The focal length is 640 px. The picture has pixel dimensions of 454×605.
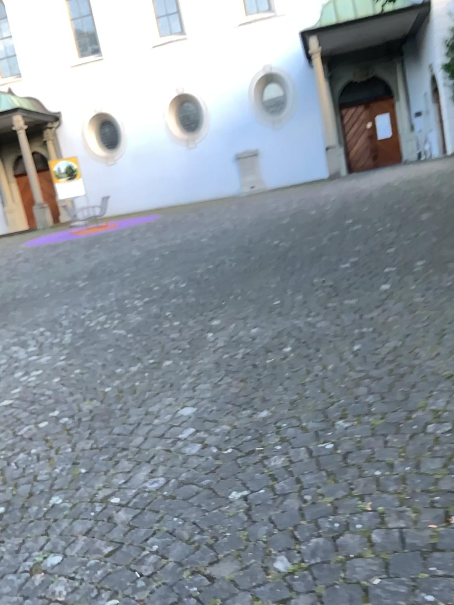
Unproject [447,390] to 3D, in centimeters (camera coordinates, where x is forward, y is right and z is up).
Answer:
(282, 98, -39)

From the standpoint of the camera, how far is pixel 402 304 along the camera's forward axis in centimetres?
433

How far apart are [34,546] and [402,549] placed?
1.34m

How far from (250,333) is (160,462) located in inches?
69.3

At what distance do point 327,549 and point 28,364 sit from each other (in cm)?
356

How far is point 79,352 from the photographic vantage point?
4.93 meters

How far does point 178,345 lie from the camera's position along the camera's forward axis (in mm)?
4510

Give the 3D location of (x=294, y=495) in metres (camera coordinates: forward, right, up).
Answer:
(2.28, 0.24, -0.69)

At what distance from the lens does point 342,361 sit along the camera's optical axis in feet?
11.5

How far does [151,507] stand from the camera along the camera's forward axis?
8.02 ft

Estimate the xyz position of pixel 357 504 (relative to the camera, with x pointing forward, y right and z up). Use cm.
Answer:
(213, 44, -68)

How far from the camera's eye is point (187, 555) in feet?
6.85

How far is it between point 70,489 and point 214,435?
66 cm

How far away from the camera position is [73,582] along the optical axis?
2097 mm

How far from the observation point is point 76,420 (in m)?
3.54

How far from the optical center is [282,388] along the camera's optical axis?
332 centimetres
